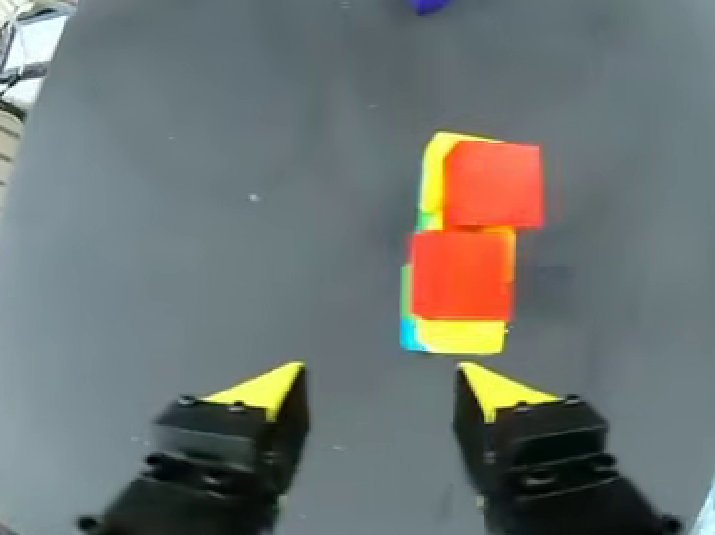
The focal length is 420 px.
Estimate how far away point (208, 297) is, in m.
0.23
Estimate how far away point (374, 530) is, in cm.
21.9
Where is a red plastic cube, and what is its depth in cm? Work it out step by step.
Pixel: (493, 180)
Edges: (493, 143), (493, 225)
Span in the image = 225 - 143 = 82 px
Physical span ~ 2.8 cm
Distance from the camera = focal length * physical span / span in the image = 420 * 2.8 / 82 = 14.3 cm
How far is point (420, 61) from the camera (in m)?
0.27
